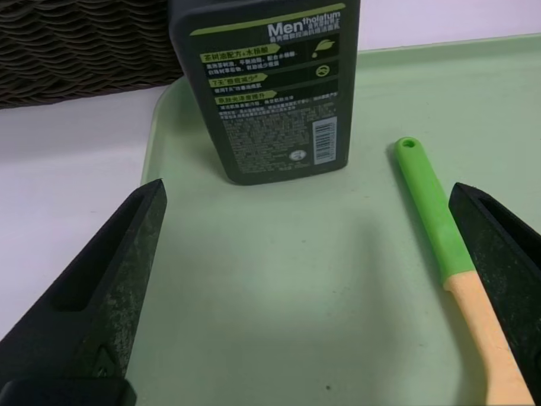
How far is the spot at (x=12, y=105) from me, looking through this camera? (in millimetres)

The camera is 260 millimetres from the spot at (x=12, y=105).

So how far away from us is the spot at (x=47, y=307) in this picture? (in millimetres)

Around 75 millimetres.

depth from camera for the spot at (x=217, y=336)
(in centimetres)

About 16.8 centimetres from the camera.

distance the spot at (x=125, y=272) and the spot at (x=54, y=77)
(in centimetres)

Estimated: 20.5 centimetres.

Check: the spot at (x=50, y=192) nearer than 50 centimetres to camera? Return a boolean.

True

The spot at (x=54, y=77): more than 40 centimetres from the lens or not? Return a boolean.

False

